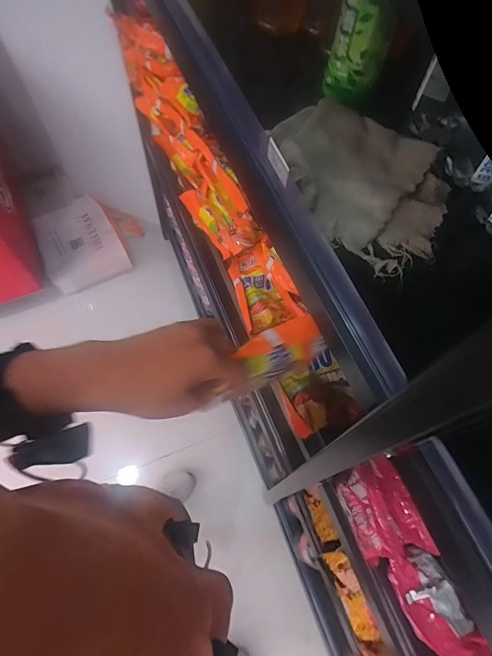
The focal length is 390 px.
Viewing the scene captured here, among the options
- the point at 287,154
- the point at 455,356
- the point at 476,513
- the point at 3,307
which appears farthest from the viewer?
the point at 3,307

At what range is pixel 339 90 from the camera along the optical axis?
0.452m

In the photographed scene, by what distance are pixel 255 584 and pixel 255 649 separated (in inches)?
6.33

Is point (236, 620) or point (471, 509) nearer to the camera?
point (471, 509)

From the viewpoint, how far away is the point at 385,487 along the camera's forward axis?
0.471 metres

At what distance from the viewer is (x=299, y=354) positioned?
0.392m

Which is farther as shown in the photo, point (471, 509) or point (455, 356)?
point (455, 356)

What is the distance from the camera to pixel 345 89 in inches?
17.69

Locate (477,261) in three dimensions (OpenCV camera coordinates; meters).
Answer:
(0.281, -0.081, 0.478)

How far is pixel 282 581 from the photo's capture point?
4.061 ft

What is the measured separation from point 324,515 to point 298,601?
631 millimetres

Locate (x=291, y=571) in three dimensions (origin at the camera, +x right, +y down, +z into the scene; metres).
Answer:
(0.142, 0.767, 1.243)

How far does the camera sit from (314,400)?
0.543m

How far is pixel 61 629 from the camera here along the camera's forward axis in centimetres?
22.1

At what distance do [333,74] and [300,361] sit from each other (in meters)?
0.331

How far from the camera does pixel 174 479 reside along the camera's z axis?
4.192 ft

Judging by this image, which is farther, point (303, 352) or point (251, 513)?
point (251, 513)

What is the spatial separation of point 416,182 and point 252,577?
1.298 metres

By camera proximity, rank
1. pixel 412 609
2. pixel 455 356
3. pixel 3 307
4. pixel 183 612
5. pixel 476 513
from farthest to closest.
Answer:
1. pixel 3 307
2. pixel 455 356
3. pixel 412 609
4. pixel 183 612
5. pixel 476 513

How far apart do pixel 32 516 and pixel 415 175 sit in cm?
44.2

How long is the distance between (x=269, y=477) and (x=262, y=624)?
0.439m

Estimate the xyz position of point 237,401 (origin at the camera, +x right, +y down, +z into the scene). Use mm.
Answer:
(-27, 230, 1217)

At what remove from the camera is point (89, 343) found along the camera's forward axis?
32.1 cm
